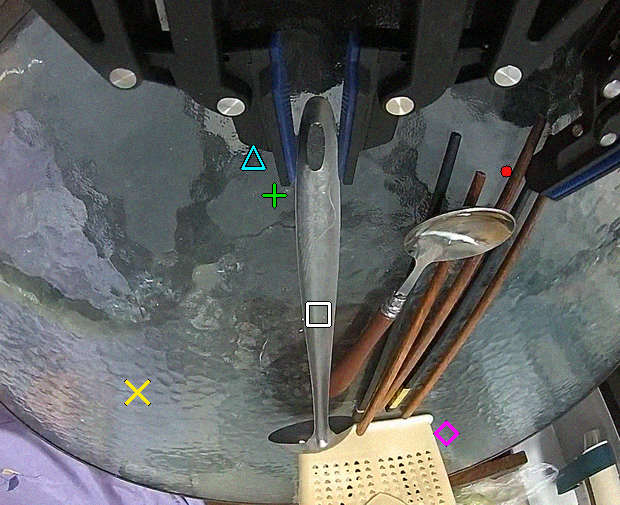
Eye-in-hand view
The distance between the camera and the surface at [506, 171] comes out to 14.3 cm.
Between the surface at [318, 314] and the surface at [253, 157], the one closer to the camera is the surface at [253, 157].
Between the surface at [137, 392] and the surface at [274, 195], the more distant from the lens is the surface at [137, 392].
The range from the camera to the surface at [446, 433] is 36.2 cm.
